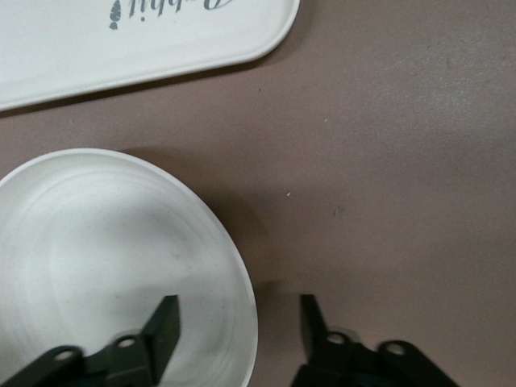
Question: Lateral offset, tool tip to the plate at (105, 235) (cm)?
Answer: 9.1 cm to the left.

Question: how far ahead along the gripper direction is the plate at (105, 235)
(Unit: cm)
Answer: 4.5 cm.

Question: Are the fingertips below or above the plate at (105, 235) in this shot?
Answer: Below.

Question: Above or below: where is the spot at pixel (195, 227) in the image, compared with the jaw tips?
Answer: Above.

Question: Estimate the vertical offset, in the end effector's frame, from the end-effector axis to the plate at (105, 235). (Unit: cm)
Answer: 2.8 cm up.

